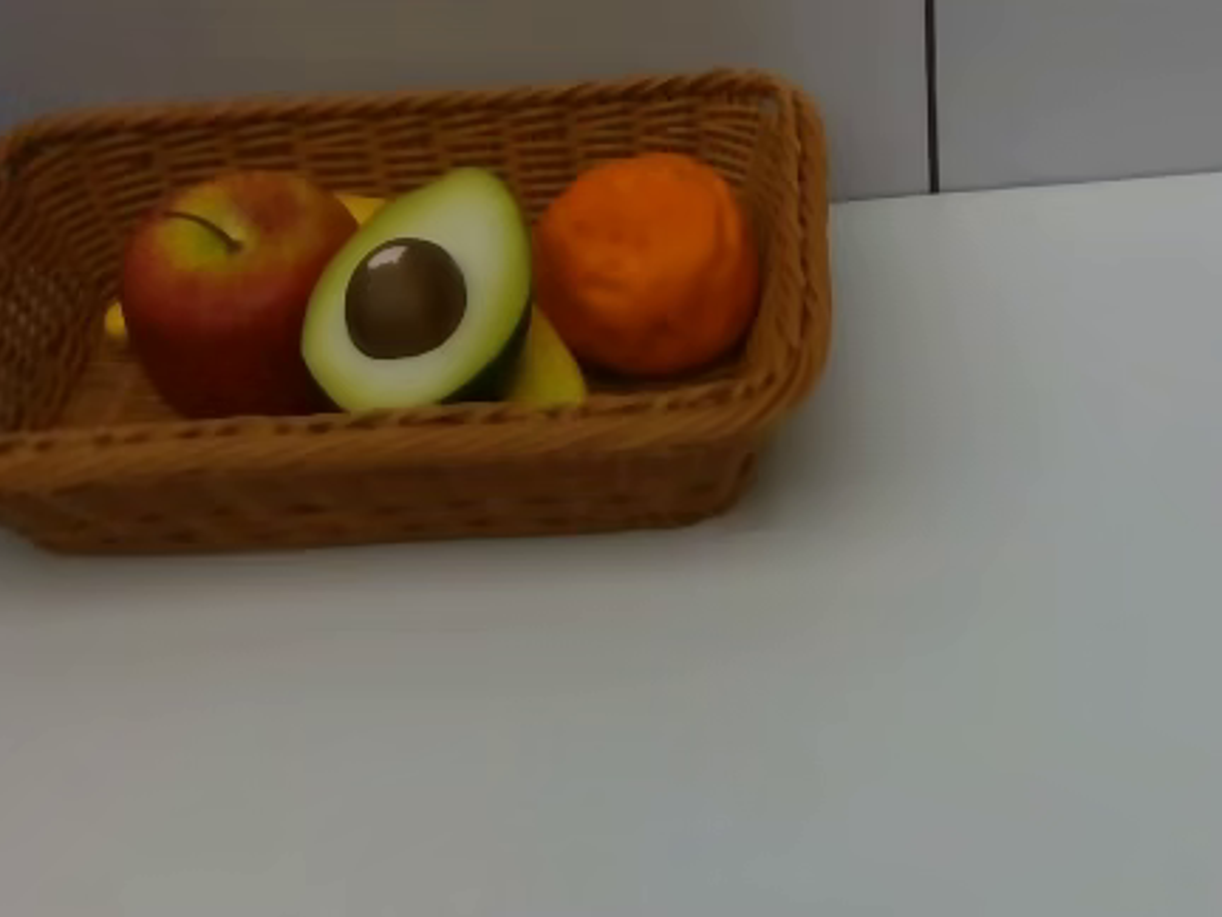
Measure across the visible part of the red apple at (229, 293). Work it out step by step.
Real size ≈ 5.6 cm
Edge pixels: (124, 274), (307, 307)
Size in pixels = √((307 − 124)² + (307 − 274)²) = 186 px
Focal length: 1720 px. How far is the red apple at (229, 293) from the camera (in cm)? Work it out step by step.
Distance = focal length × real size ÷ size in pixels = 1720 × 5.6 ÷ 186 = 51.8 cm
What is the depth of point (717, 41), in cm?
64.0
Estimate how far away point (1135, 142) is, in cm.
67.7
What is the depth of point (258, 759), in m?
0.498
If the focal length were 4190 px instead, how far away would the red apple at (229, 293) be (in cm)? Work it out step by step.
Distance = focal length × real size ÷ size in pixels = 4190 × 5.6 ÷ 186 = 126.2 cm
